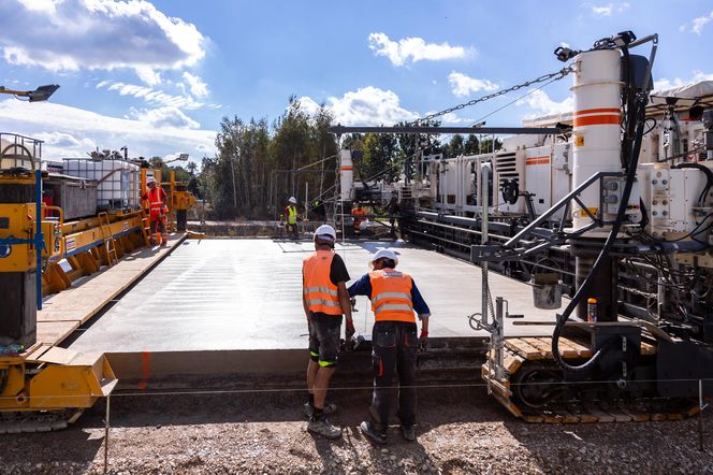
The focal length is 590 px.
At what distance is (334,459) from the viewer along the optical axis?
192 inches

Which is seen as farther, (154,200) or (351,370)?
(154,200)

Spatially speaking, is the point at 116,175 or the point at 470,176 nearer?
the point at 116,175

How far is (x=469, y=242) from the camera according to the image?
48.4 ft

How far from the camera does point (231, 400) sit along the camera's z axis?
6.02 metres

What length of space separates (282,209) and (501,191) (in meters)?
29.2

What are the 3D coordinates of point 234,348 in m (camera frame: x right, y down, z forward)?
(-1.29, 1.17, 6.21)

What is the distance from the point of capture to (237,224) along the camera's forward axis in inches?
1411

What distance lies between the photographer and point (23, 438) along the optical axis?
5051 millimetres

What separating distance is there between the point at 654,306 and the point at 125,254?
10.6 meters

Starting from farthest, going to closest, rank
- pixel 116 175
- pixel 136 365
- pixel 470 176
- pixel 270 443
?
pixel 470 176 > pixel 116 175 > pixel 136 365 > pixel 270 443

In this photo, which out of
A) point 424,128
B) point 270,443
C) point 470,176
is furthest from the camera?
point 470,176

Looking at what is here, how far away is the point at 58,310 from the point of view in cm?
739

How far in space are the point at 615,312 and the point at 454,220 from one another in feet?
31.1

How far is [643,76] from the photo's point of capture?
241 inches

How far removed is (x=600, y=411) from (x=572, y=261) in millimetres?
4606

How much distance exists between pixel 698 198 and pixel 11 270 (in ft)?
21.4

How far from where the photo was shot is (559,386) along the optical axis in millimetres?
5805

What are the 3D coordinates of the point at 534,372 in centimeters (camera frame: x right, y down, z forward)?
(173, 131, 573)

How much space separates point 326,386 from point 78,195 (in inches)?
305

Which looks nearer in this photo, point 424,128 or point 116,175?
point 424,128

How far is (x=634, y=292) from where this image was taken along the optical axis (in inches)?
314

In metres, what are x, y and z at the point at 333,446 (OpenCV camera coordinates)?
(-0.20, 1.80, 5.09)
